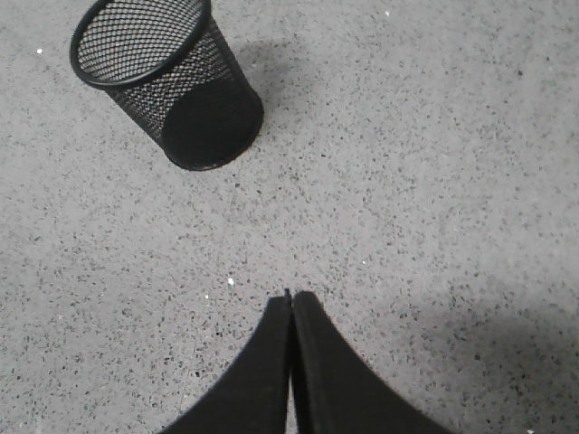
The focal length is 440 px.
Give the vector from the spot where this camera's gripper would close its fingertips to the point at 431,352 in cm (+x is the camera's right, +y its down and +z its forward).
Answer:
(6.9, 4.1, 10.8)

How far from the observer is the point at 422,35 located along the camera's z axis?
317mm

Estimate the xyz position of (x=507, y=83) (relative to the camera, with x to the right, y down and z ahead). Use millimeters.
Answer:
(134, -78, 280)

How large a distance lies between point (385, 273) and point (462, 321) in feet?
0.150

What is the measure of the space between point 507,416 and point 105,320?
23.5 cm

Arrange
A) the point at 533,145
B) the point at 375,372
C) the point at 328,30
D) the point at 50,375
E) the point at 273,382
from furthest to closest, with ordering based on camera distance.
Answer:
the point at 328,30 > the point at 50,375 > the point at 533,145 > the point at 375,372 > the point at 273,382

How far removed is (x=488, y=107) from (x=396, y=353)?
0.161 m

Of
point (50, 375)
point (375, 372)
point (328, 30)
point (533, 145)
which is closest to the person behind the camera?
point (375, 372)

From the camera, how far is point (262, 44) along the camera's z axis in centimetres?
36.1

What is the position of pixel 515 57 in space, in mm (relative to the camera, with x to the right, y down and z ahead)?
(143, -97, 287)

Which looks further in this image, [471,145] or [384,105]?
[384,105]

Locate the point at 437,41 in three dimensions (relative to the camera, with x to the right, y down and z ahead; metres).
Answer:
(0.101, -0.116, 0.311)

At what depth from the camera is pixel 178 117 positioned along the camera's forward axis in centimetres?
26.8

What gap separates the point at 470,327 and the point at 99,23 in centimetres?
27.8

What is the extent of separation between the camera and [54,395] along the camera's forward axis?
0.899 ft

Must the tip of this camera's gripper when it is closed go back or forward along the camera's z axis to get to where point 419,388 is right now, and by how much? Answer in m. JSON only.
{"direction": "forward", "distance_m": 0.102}

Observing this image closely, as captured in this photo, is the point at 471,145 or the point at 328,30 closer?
the point at 471,145

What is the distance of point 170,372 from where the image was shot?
25.9cm

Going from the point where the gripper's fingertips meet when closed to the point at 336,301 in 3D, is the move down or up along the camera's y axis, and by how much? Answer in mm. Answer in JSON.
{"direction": "down", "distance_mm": 21}

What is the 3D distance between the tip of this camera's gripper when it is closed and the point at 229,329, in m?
0.154

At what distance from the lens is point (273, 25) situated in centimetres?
36.7

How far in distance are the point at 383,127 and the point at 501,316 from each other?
13.6 centimetres

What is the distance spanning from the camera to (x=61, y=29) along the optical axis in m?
0.454

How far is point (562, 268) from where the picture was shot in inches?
8.86

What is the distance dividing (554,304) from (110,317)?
255 millimetres

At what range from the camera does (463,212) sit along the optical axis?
0.826 feet
